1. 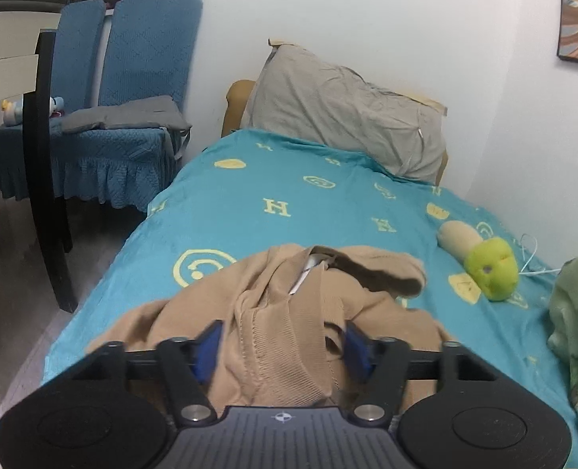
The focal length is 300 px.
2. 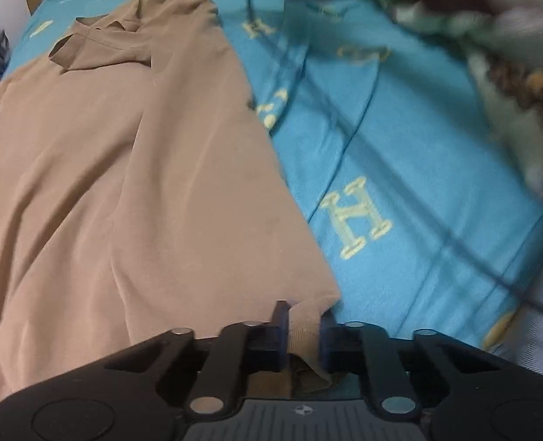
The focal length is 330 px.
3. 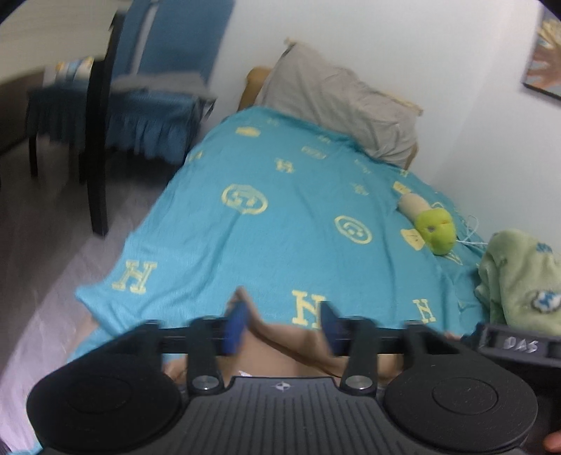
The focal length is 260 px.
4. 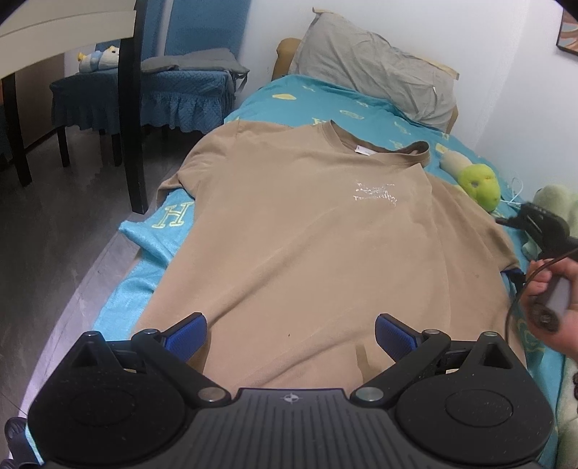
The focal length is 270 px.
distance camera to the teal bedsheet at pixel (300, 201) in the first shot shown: 52.2 cm
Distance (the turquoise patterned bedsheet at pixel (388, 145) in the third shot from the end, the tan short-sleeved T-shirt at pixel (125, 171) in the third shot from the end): 19.0 cm
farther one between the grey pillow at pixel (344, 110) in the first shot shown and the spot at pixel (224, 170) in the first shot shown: The grey pillow at pixel (344, 110) in the first shot shown
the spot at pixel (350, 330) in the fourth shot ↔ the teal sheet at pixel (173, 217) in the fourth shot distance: 20.9 cm
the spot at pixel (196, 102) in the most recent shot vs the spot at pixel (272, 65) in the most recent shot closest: The spot at pixel (196, 102) in the most recent shot
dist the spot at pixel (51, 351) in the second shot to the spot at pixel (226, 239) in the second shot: 13.2 cm
